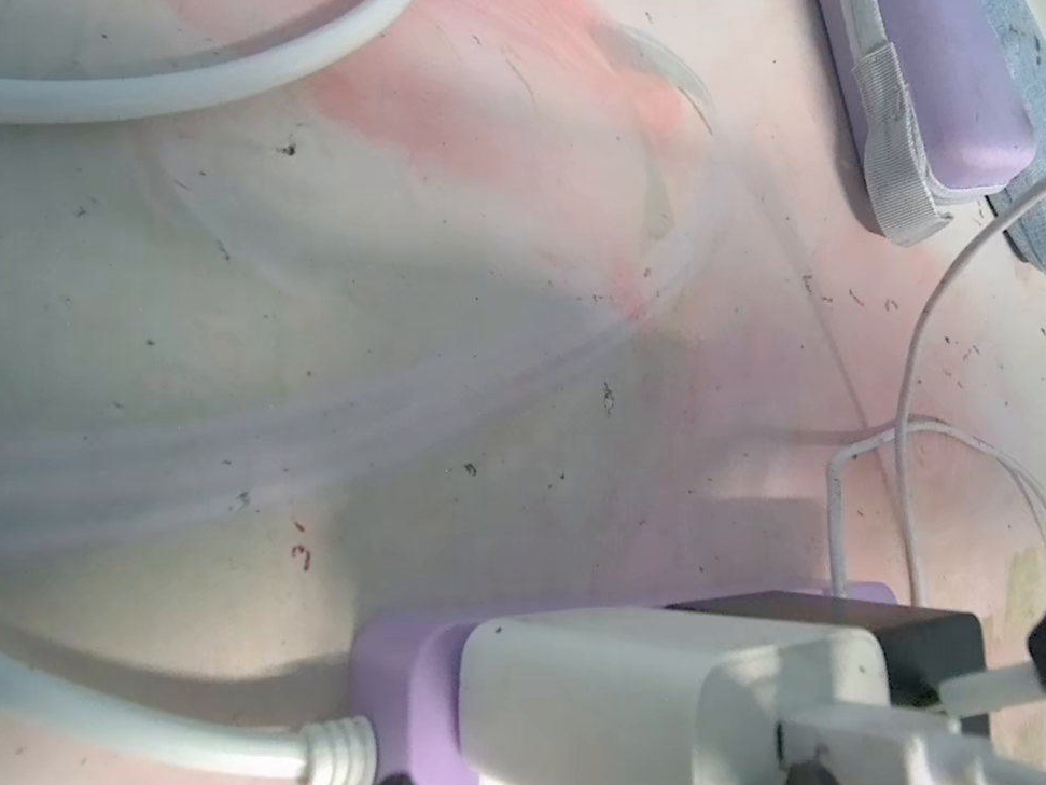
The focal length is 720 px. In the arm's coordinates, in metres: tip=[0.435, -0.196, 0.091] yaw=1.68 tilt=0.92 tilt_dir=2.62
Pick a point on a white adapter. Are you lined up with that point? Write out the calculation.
White adapter: at (621, 711)
Going straight down, the gripper lands at: (555, 760)
Error right in the picture ≈ 0.004 m
Error up in the picture ≈ 0.007 m
Picture right, in the arm's axes = (cos(yaw), sin(yaw)) = (cos(1.68), sin(1.68)) = (-0.109, 0.994)
Picture up, in the arm's axes = (-sin(yaw), cos(yaw)) = (-0.994, -0.109)
Move = error right × picture right + error up × picture up = 0.004 × (-0.109, 0.994) + 0.007 × (-0.994, -0.109) = (-0.007, 0.003) m
Goal = tip + move = (0.435, -0.196) + (-0.007, 0.003) = (0.428, -0.193) m
Distance to move = √((-0.007)² + 0.003²) = 0.008 m
Lined up (within 0.02 m)? 0.008 < 0.02, so yes
